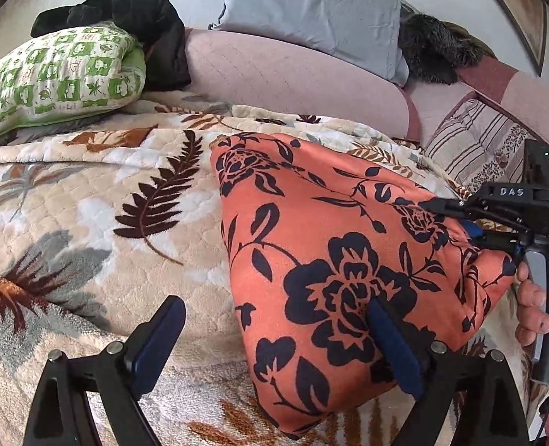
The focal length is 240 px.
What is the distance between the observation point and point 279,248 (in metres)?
0.123

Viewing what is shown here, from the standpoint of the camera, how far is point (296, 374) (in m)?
0.084

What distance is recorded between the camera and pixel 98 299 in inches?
4.97

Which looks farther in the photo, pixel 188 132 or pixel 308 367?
pixel 188 132

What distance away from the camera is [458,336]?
0.351 ft

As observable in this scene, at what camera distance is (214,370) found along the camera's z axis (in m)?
0.117

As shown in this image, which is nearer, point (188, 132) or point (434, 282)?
point (434, 282)

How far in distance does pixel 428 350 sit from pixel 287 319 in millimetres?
62

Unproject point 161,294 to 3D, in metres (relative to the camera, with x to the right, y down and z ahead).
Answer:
(-0.079, 0.049, 0.148)

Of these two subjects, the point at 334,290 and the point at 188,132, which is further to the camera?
the point at 188,132

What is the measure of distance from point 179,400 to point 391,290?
136 mm

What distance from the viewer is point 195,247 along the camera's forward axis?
7.41 inches

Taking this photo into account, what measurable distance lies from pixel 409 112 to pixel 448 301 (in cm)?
69.3

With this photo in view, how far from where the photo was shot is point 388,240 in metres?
0.143

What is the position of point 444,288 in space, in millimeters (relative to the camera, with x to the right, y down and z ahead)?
(118, 44, 129)

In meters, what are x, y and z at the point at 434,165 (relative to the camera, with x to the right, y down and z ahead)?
(0.489, -0.181, 0.591)

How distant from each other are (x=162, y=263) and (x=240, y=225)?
2.95 inches

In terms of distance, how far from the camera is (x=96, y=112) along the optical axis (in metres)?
0.291

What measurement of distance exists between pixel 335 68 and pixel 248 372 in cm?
65.4

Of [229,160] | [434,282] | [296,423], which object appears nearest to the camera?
[296,423]

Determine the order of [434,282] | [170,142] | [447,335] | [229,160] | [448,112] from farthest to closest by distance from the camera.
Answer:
1. [448,112]
2. [170,142]
3. [229,160]
4. [434,282]
5. [447,335]

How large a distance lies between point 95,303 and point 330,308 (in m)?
0.152

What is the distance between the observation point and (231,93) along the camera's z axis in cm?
44.4
